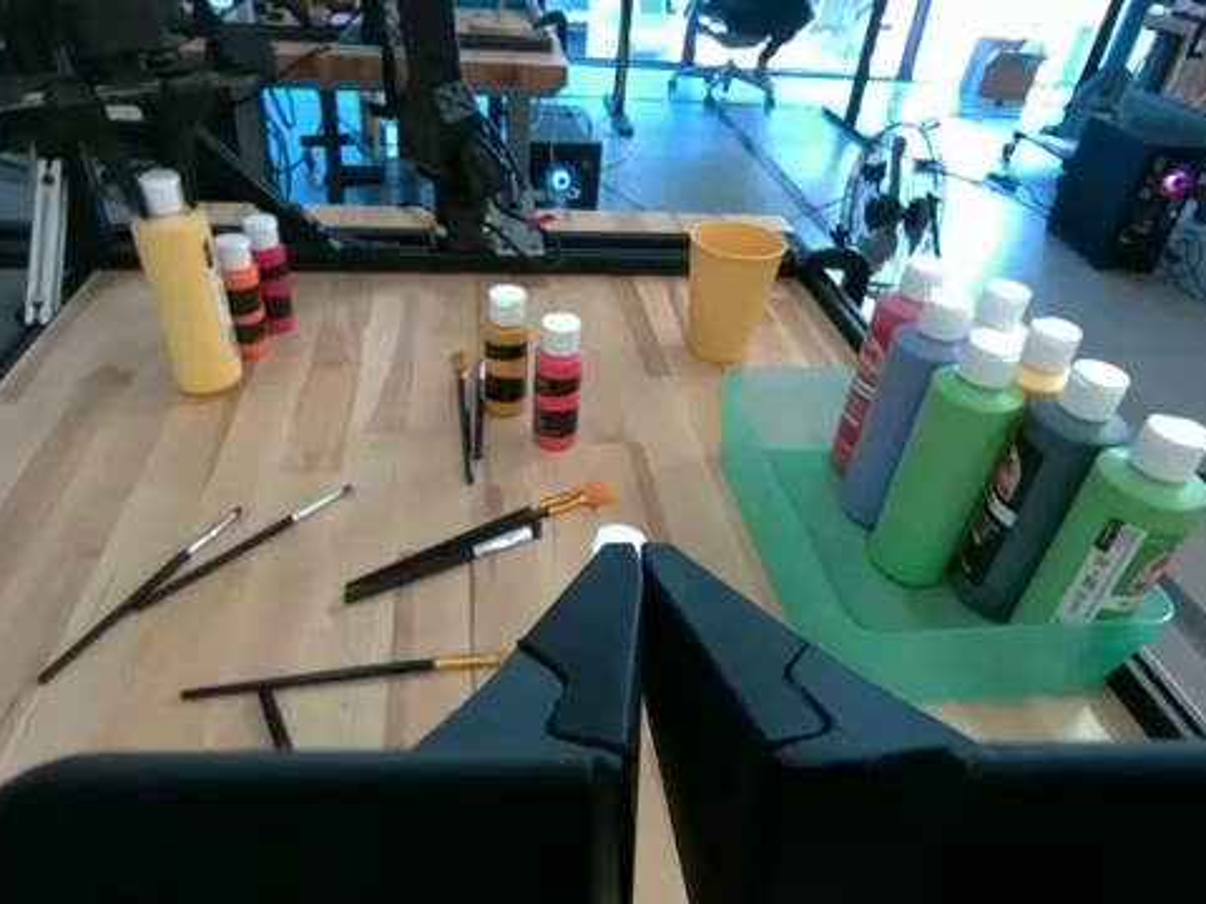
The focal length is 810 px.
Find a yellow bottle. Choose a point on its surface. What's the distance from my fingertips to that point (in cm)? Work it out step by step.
Where the fingertips would meet: pixel (651, 583), depth ~ 10.9 cm
Yellow bottle: pixel (169, 229), depth ~ 54.7 cm
Ahead = object depth - fingertip depth = 54.7 - 10.9 = 43.8 cm
Right of the fingertips ~ -28.3 cm
Down from the fingertips ~ -16.4 cm
Straight-line distance = sqrt(ahead**2 + right**2 + down**2) = sqrt(43.8**2 + (-28.3)**2 + (-16.4)**2) = 54.7 cm
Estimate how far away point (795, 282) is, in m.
0.87
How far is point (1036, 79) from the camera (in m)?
4.55
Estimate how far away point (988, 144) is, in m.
4.01
